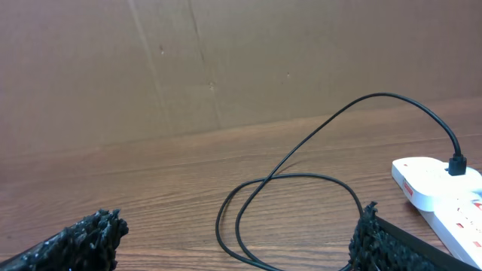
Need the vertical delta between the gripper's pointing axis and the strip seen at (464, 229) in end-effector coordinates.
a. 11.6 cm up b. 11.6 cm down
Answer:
b. 11.6 cm down
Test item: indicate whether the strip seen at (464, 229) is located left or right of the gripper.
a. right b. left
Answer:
a. right
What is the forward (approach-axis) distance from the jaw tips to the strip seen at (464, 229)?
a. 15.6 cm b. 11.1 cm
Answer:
b. 11.1 cm
